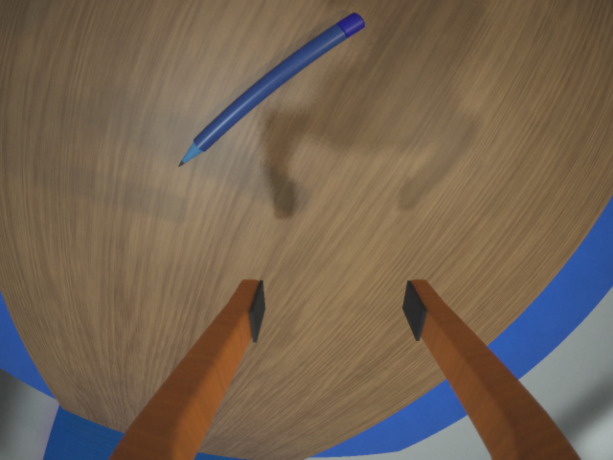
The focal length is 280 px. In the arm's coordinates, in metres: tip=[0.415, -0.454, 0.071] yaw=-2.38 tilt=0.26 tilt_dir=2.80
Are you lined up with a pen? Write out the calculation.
Pen: pixel (273, 82)
Spot straight below the gripper: (317, 219)
Offset right in the image ≈ -0.023 m
Offset up in the image ≈ 0.090 m
Image right, in the arm's axes = (cos(yaw), sin(yaw)) = (cos(-2.38), sin(-2.38)) = (-0.724, -0.690)
Image up, in the arm's axes = (-sin(yaw), cos(yaw)) = (0.690, -0.724)
Move = offset right × image right + offset up × image up = -0.023 × (-0.724, -0.690) + 0.090 × (0.690, -0.724) = (0.079, -0.049) m
Goal = tip + move = (0.415, -0.454) + (0.079, -0.049) = (0.494, -0.503) m
Length of the move = √(0.079² + (-0.049)²) = 0.093 m
Lined up (within 0.02 m)? 0.093 ≥ 0.02, so no
